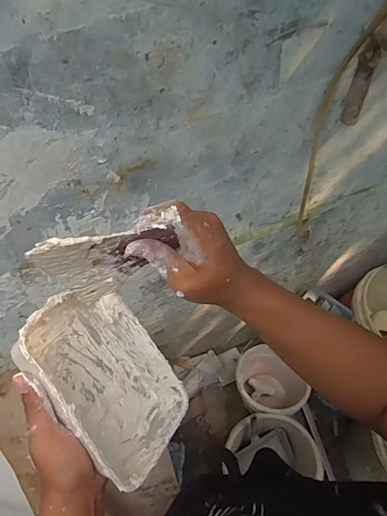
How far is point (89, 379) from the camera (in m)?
0.346
